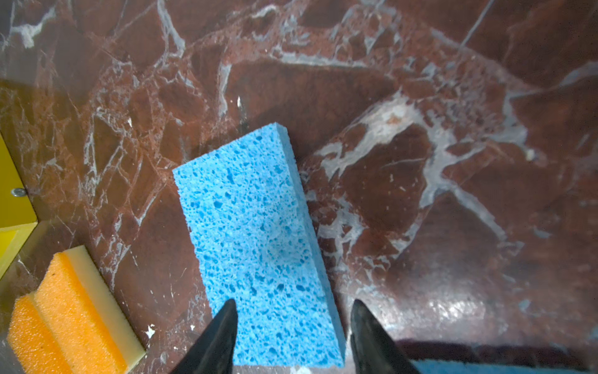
If the photo were rotated 180 degrees, would the shelved orange sponge located at x=82, y=330 be to the right or left of the light blue sponge located at x=258, y=253?
right
Which side of the shelved orange sponge located at x=82, y=330 would you tap to send it toward the middle of the picture, left or right?
left
Would the light blue sponge located at x=258, y=253 lead if the light blue sponge located at x=258, y=253 and the shelved orange sponge located at x=82, y=330 got reeled in toward the camera together?
yes
